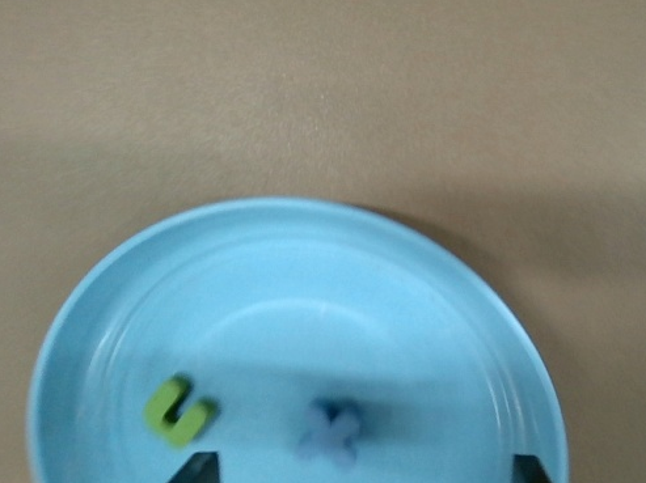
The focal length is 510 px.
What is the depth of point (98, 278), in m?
0.176
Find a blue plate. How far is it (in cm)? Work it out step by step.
Position in the image: (406, 274)
Edges: (29, 399), (557, 399)
Size in the image = 557 - 29 = 528 px
Real size: about 19.0 cm
Depth = focal length * real size / size in the image = 510 * 19.0 / 528 = 18.4 cm
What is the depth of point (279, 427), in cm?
20.8
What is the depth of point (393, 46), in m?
0.179
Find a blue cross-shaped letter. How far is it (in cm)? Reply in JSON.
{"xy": [330, 431], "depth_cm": 19.8}
